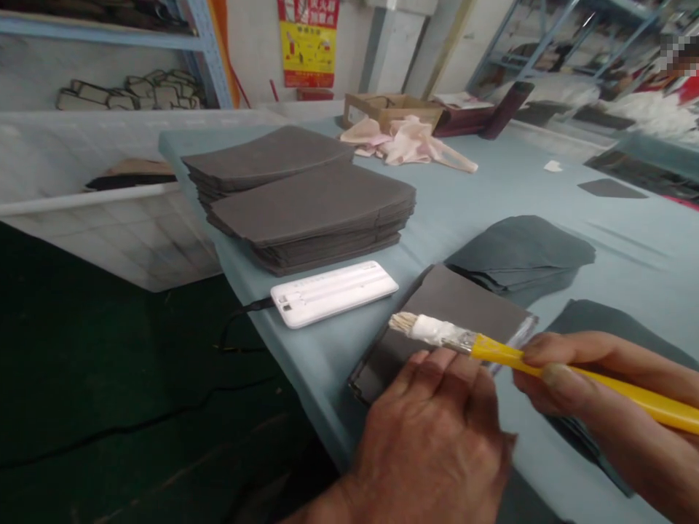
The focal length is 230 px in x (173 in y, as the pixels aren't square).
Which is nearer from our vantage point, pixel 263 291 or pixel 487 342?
pixel 487 342

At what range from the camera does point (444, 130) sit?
0.847 m

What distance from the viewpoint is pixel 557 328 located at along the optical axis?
12.43 inches

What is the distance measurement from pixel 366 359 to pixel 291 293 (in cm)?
12.1

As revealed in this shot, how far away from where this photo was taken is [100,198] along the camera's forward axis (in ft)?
2.006

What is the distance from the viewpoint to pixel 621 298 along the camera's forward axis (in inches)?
14.27

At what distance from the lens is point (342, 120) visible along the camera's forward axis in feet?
2.482

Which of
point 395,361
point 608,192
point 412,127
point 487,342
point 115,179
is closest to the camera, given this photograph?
point 487,342

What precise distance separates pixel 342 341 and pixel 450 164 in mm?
670

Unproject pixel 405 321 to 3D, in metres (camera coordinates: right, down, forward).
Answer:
(0.042, 0.061, 0.174)

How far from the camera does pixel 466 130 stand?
35.05 inches

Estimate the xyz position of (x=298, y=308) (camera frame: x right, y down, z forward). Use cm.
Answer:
(-5.5, 6.8, 24.9)

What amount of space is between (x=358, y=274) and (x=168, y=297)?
3.693ft

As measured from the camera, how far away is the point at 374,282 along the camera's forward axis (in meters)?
0.287

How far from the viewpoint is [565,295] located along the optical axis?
368mm

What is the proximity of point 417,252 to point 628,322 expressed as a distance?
31.4cm

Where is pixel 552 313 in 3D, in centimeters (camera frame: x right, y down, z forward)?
(29.6, 10.1, 33.9)

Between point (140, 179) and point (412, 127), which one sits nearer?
point (412, 127)

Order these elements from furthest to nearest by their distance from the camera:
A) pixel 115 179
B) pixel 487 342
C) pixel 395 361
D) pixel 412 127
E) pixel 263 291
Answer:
pixel 115 179, pixel 412 127, pixel 263 291, pixel 395 361, pixel 487 342

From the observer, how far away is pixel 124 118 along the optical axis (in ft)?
2.987

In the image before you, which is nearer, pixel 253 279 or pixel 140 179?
pixel 253 279

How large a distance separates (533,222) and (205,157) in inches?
19.97

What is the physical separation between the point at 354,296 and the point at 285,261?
102 mm
